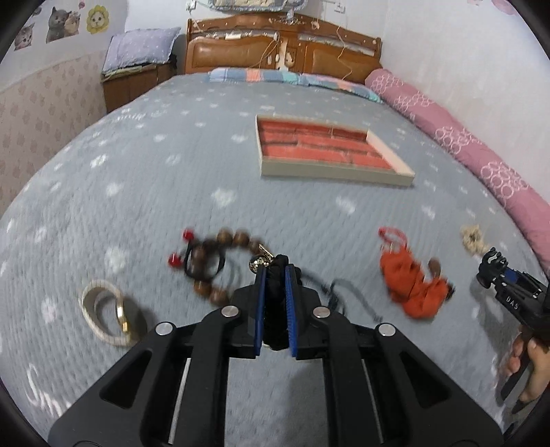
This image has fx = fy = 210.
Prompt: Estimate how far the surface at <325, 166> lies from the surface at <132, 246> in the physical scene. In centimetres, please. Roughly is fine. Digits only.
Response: 32

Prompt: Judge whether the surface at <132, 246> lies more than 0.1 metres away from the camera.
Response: Yep

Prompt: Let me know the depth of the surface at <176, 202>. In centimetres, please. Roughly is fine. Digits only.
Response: 29

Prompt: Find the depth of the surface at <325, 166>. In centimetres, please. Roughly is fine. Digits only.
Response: 35

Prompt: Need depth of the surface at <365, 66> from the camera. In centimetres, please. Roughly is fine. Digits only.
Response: 143

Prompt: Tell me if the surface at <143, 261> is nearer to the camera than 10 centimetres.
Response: Nope

